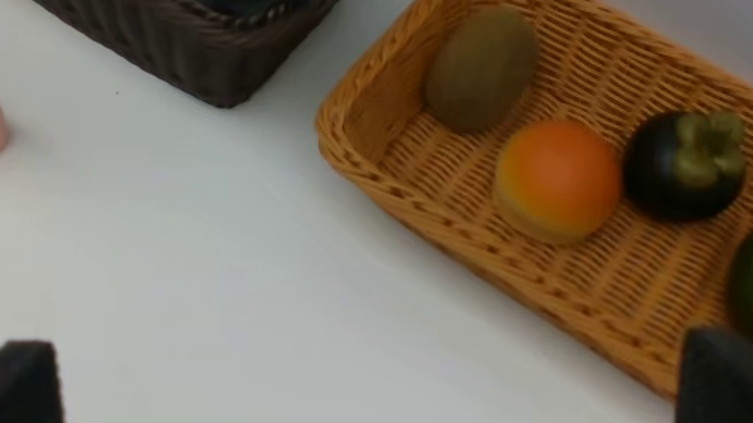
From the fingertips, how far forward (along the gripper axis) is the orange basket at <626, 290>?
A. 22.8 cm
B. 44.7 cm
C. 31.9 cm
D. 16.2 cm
C
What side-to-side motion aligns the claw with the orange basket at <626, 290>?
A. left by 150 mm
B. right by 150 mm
B
